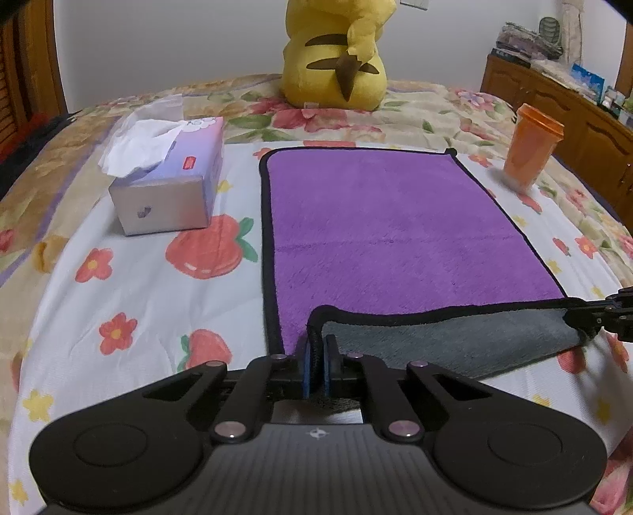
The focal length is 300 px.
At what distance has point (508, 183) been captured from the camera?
14.94 inches

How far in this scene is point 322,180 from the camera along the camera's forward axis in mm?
310

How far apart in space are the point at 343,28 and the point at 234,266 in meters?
0.53

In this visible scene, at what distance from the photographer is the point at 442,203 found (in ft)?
1.00

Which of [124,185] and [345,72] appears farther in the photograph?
[345,72]

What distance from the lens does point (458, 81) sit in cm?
141.8

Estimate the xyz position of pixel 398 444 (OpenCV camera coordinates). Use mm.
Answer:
(17, 37, 55)

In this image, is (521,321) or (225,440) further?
(521,321)

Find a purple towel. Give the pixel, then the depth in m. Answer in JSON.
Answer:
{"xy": [396, 222], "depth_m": 0.273}

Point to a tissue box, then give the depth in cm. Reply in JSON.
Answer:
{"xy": [170, 190], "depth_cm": 21.4}

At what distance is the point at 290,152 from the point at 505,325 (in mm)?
311

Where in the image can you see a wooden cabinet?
[574, 107]

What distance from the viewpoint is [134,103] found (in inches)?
21.81

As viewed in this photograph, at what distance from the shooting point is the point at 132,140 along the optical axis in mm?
220

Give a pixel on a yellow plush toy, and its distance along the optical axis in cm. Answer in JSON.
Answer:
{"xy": [336, 60], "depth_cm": 46.2}

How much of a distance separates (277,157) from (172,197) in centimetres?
16.4

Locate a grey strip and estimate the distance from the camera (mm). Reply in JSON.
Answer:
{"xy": [455, 337], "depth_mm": 178}

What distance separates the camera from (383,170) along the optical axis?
1.121 ft

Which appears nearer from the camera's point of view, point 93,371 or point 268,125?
point 93,371

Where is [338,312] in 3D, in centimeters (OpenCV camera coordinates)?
(1.2, 2.5, 19.5)

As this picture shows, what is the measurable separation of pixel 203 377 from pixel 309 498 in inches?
2.19

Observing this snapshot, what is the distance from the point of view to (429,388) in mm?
75
